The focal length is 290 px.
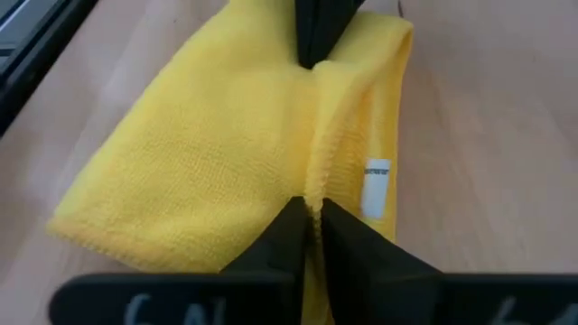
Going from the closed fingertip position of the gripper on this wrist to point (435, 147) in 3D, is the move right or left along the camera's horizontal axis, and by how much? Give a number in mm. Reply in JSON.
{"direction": "right", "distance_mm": 57}

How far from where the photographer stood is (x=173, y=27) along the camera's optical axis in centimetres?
20.3

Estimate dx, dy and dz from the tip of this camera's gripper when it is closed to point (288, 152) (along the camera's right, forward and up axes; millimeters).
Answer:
(-10, 10, 23)

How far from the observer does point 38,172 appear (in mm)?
144

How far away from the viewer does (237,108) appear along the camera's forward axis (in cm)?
12.6

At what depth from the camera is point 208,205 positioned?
105 mm

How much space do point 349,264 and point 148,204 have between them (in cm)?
7.0

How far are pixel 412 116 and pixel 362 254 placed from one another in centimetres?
10.0

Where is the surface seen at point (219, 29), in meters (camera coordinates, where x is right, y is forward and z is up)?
(-0.035, 0.148, 0.068)

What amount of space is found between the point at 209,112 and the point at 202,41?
0.04 metres

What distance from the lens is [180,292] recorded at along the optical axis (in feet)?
0.11

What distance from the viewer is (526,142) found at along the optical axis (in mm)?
132

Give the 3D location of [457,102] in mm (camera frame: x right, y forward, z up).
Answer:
(85, 147, 30)

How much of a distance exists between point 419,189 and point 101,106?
0.565 ft

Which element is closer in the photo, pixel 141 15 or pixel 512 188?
pixel 512 188

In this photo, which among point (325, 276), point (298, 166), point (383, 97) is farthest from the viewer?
point (383, 97)

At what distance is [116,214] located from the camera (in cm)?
9.8

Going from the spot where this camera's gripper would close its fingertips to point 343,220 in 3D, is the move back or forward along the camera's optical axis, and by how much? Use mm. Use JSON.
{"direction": "back", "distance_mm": 26}

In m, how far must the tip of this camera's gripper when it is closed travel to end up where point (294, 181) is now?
0.01

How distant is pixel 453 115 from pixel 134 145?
144 mm

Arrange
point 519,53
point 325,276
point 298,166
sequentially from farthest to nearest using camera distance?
point 519,53 > point 298,166 > point 325,276

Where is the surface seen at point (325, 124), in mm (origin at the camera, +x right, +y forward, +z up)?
(15, 122, 16)

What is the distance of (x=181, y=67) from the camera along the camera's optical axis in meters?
0.13

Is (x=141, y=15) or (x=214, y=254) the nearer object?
(x=214, y=254)

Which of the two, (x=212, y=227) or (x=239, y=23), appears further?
(x=239, y=23)

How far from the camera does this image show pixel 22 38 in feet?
0.65
